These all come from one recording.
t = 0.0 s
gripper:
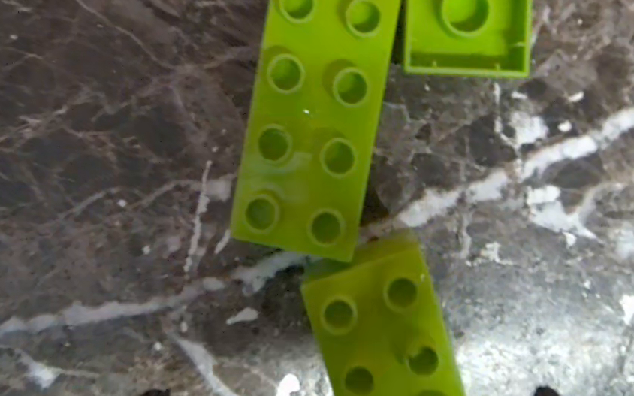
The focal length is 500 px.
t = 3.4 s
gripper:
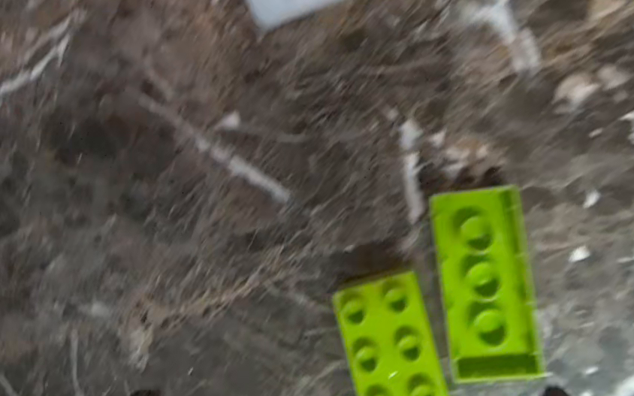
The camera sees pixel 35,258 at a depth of 0.249 m.
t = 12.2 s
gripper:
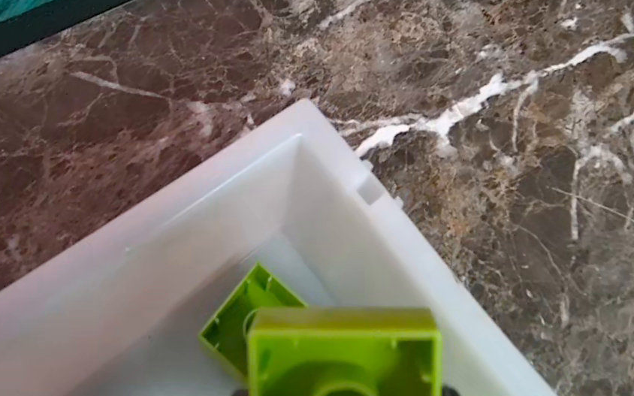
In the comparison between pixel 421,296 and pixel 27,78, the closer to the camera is pixel 421,296.
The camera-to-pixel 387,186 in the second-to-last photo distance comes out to 0.210 m.
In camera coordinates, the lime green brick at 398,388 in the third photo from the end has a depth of 0.131 m.
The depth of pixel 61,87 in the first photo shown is 0.146 m.
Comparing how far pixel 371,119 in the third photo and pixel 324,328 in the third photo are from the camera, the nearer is pixel 324,328 in the third photo.
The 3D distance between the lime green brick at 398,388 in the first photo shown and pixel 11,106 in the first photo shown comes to 0.129 m.
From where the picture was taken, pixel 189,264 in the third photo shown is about 0.171 m away.
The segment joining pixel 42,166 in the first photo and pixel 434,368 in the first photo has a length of 0.119 m.
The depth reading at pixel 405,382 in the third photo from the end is 0.131 m.
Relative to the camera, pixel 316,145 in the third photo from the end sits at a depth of 0.124 m.
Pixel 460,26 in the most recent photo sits 0.279 m from the camera.
